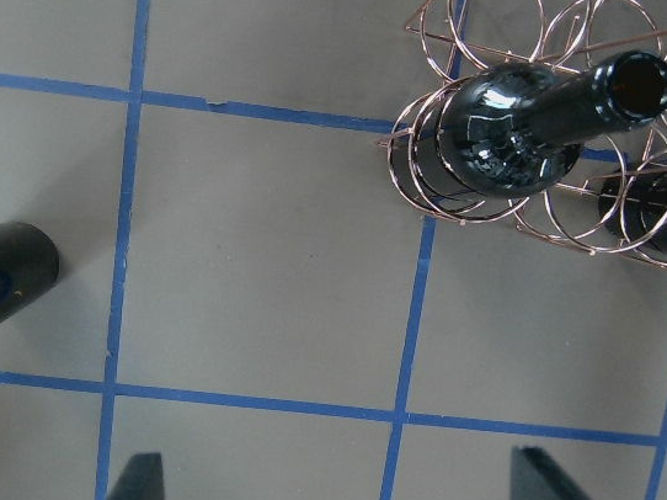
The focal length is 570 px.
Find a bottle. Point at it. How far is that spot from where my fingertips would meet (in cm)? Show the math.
Where the fingertips would meet: at (333, 461), depth: about 16.0 cm
Bottle: at (513, 128), depth: about 26.9 cm
Ahead = object depth - fingertip depth = 26.9 - 16.0 = 10.9 cm
Right of the fingertips: about 9.3 cm
Down from the fingertips: about -11.6 cm
Distance = sqrt(ahead^2 + right^2 + down^2) = sqrt(10.9^2 + 9.3^2 + (-11.6)^2) = 18.4 cm
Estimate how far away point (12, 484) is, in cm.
48.1
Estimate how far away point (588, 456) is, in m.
0.497
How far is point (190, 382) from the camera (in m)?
0.474
